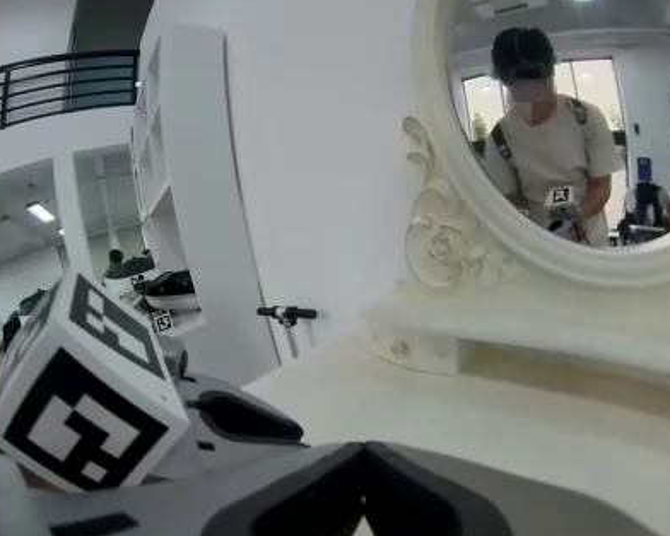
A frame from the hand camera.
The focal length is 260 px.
Q: Which one is closer to the lens, the spot at column 443, row 128 or the spot at column 397, row 171, in this image?
A: The spot at column 443, row 128
Q: Which one is closer to the lens, the spot at column 510, row 301 or the spot at column 139, row 403, in this image?
A: The spot at column 139, row 403
Q: Which one is closer to the lens, the spot at column 327, row 122 or the spot at column 522, row 163, in this image?
A: The spot at column 522, row 163
Q: Estimate the real-world distance between the spot at column 397, row 171 and the spot at column 139, row 403.
A: Roughly 50.8 centimetres
Q: What is the depth value of the spot at column 465, row 354?
A: Roughly 34.5 centimetres
Q: Give an estimate of the distance between the spot at column 510, row 301 and the spot at column 443, row 128.
A: Roughly 29.9 centimetres
